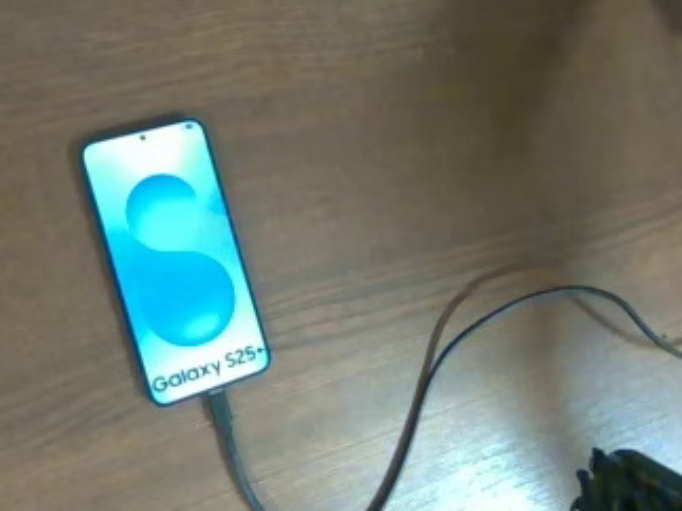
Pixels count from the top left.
Would moving the gripper 20 inches in its pointing direction leave it still before the phone at (x=178, y=267)? Yes or no?
=> No
what's the side-to-side gap from the fingers to the phone at (x=178, y=267)
Tell me briefly.
=> 2.4 inches left or so.
